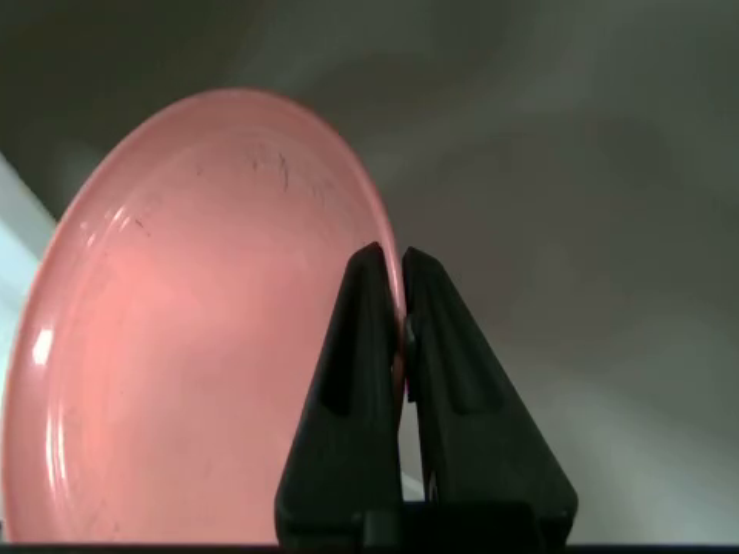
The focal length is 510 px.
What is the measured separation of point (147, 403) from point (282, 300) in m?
0.07

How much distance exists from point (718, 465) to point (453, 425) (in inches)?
7.21

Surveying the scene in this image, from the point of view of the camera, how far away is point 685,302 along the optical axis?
9.59 inches

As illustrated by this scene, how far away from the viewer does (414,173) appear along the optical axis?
312mm

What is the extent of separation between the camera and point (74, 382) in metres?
0.18

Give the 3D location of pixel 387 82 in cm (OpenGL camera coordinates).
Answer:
(1.2, 13.9, -35.7)

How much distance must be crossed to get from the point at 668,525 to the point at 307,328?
16.2 cm

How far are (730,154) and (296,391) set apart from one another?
29.2 cm

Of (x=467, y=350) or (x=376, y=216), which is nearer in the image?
(x=467, y=350)

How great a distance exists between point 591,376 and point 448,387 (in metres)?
0.17

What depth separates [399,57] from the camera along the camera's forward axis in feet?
1.20

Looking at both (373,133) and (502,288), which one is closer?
(502,288)

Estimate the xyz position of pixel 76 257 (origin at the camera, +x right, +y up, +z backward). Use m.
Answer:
(-0.112, 0.007, -0.187)

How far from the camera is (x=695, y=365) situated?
0.23 metres

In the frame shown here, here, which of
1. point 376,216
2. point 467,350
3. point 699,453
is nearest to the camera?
point 467,350

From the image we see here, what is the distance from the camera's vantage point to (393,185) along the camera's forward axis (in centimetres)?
30.7

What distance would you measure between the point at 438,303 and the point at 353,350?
0.069 ft

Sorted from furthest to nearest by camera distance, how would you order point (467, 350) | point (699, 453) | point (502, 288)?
point (502, 288)
point (699, 453)
point (467, 350)

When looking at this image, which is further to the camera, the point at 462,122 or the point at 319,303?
the point at 462,122

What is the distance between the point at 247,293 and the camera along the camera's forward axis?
0.16 meters

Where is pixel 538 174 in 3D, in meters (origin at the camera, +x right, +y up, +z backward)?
(0.100, 0.061, -0.301)

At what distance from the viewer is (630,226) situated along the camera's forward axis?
0.894 feet

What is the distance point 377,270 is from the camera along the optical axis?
0.358 ft
